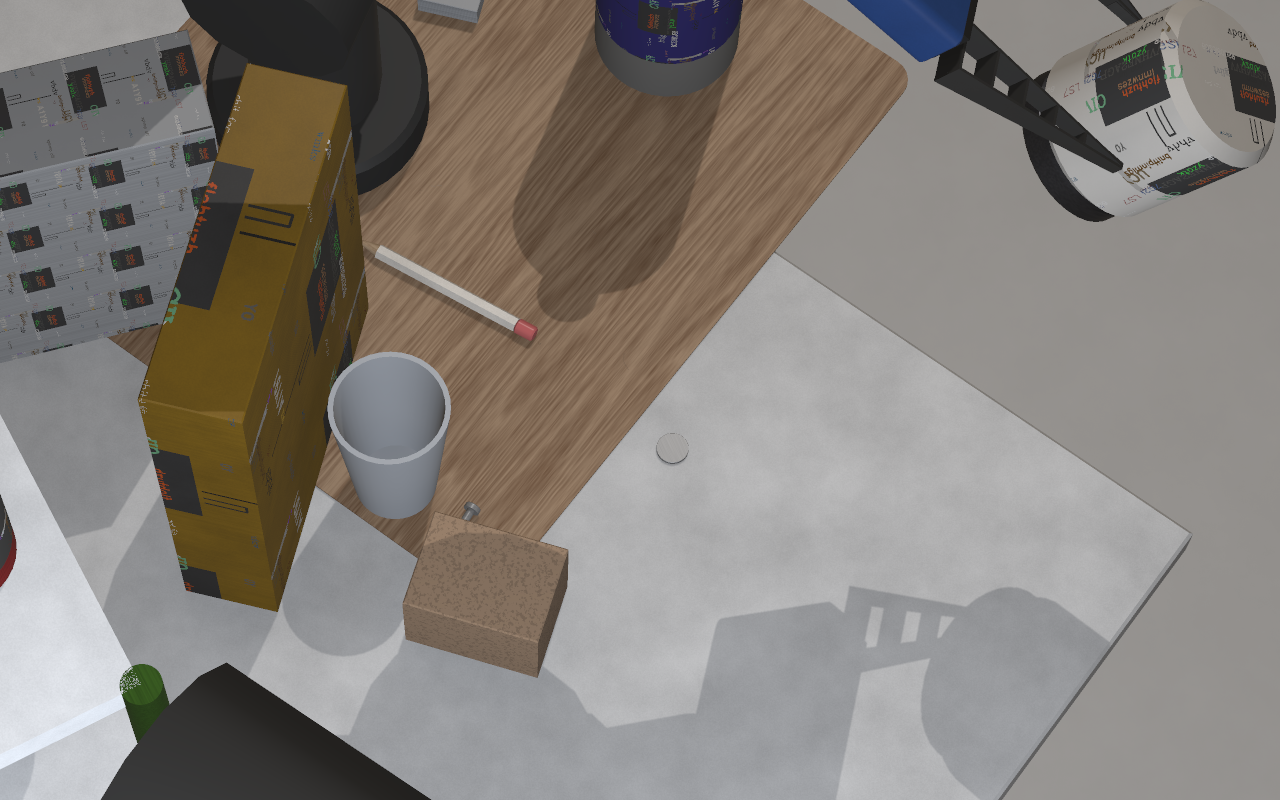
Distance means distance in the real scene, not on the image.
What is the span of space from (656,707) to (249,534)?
0.839 feet

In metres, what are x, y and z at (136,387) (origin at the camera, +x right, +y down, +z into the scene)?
(-0.292, -0.007, 2.010)

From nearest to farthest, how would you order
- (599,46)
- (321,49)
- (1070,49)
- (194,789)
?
1. (194,789)
2. (321,49)
3. (599,46)
4. (1070,49)

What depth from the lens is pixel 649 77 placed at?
2.078 metres

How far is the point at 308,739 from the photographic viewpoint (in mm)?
1360

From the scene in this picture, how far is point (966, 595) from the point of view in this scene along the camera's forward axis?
1.973 meters

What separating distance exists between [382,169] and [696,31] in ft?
0.663

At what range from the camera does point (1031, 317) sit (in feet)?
9.436

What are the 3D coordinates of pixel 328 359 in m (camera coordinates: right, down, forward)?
(-0.173, -0.023, 1.929)

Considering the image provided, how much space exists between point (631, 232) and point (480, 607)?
0.279m

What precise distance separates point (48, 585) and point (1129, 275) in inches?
60.49

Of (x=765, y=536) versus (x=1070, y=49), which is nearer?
(x=765, y=536)

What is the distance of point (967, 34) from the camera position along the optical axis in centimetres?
163.9

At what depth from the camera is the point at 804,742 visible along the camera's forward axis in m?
1.935

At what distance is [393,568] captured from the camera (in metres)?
1.969

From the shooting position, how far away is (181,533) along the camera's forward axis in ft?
6.148

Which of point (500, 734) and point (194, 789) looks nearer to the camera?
point (194, 789)
